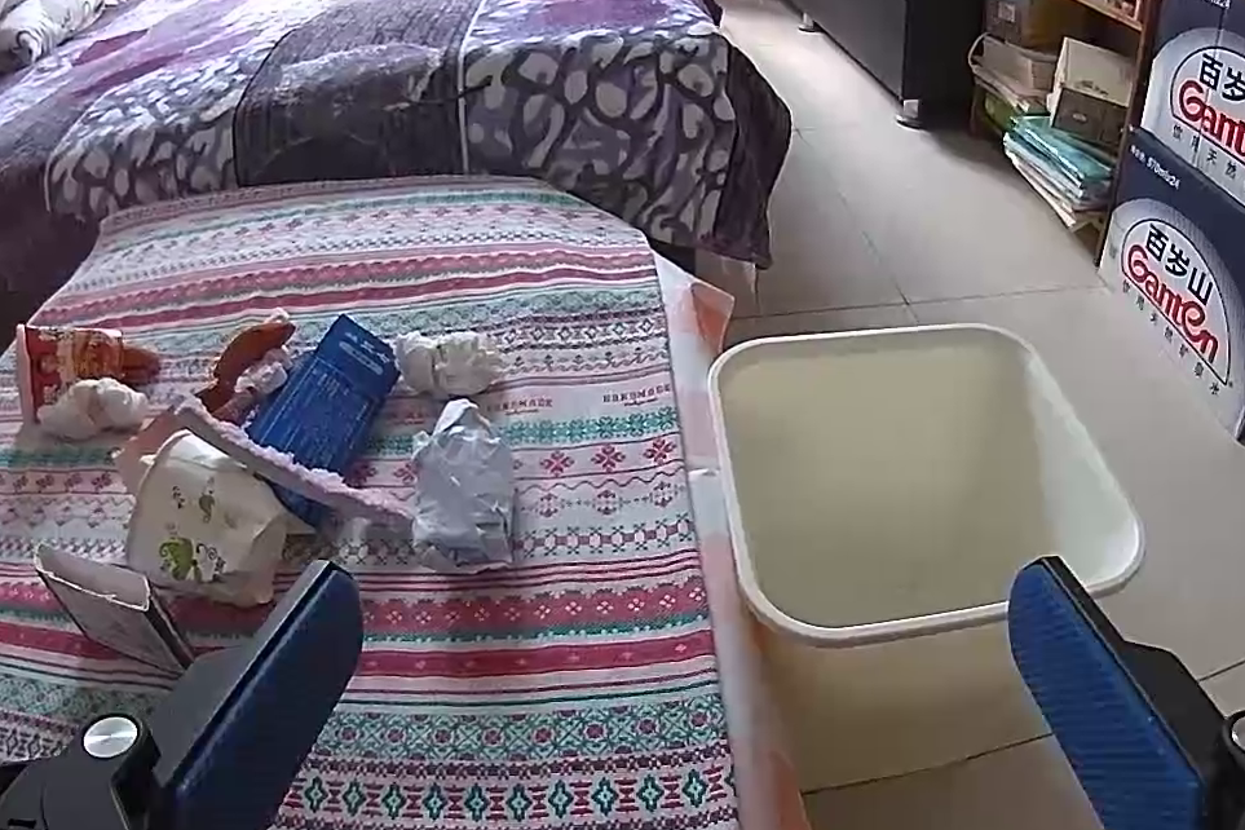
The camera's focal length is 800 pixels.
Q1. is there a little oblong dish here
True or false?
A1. False

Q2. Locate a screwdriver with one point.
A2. No screwdriver in view

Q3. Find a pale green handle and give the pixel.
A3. Not in this picture

